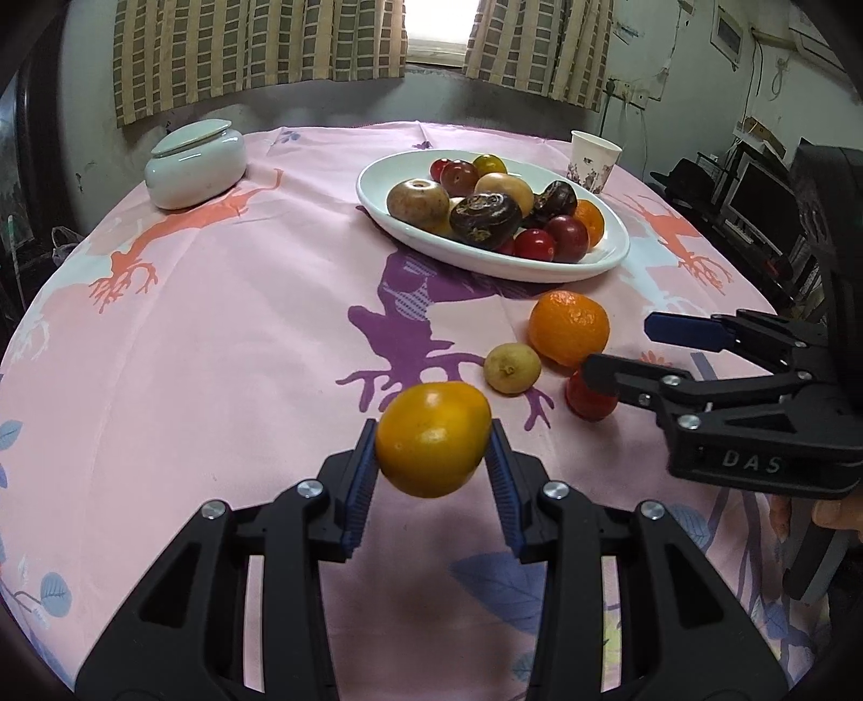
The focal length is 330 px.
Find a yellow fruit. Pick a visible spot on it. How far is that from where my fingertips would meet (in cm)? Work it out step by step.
Where the fingertips would meet: at (430, 428), depth ~ 13.1 cm
Yellow fruit: at (436, 429), depth ~ 9.5 cm
Forward = object depth - fingertip depth = 9.5 - 13.1 = -3.6 cm
Right of the fingertips ~ 0.2 cm
Down from the fingertips ~ -0.9 cm
Straight-line distance = sqrt(forward**2 + right**2 + down**2) = sqrt((-3.6)**2 + 0.2**2 + (-0.9)**2) = 3.7 cm
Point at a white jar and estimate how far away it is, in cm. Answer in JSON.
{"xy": [199, 159], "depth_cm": 25.5}
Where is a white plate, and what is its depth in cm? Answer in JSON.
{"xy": [376, 181], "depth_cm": 28.6}
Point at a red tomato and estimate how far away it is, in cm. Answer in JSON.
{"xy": [588, 405], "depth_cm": 15.6}
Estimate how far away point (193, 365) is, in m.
0.15
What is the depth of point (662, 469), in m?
0.14
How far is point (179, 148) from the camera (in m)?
0.24
